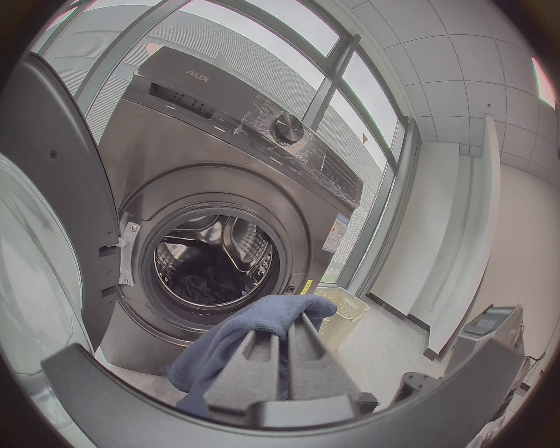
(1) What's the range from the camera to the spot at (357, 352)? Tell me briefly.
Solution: Roughly 77.3 centimeters from the viewpoint.
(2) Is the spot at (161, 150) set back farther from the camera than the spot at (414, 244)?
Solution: No
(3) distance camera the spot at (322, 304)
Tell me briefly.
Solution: About 8.9 centimeters from the camera.
